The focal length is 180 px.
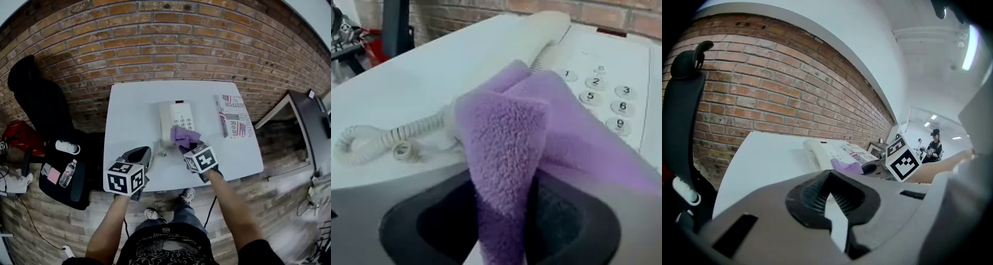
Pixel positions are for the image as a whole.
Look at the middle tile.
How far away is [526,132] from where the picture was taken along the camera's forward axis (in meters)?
0.08

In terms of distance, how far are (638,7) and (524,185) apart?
444 millimetres

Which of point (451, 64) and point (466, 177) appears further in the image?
point (451, 64)

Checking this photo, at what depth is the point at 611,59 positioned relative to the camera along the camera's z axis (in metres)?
0.16

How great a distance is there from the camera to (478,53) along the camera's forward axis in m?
0.32

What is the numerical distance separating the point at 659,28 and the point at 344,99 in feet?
2.08

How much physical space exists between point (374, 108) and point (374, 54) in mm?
1393

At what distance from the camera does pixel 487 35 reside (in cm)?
37.9

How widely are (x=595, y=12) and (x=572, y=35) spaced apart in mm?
258

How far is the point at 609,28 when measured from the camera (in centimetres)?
33.8

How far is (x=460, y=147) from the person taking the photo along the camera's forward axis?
175 millimetres

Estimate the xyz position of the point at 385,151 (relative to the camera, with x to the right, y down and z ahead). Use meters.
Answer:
(-0.108, 0.023, 0.172)

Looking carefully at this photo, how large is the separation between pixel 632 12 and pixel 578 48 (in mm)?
283

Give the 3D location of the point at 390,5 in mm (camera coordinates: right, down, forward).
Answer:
(-428, -459, 530)

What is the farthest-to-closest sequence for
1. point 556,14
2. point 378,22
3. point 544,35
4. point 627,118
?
1. point 378,22
2. point 556,14
3. point 544,35
4. point 627,118

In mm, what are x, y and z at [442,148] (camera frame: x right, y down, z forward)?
(-51, 17, 176)

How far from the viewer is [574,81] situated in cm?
15.9

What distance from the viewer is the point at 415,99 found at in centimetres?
24.2

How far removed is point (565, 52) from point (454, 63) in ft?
0.66

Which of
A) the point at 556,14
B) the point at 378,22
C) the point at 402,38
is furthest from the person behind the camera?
the point at 378,22

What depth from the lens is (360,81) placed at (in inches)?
11.22

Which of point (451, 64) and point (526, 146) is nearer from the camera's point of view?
point (526, 146)

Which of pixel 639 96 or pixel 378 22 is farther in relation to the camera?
pixel 378 22
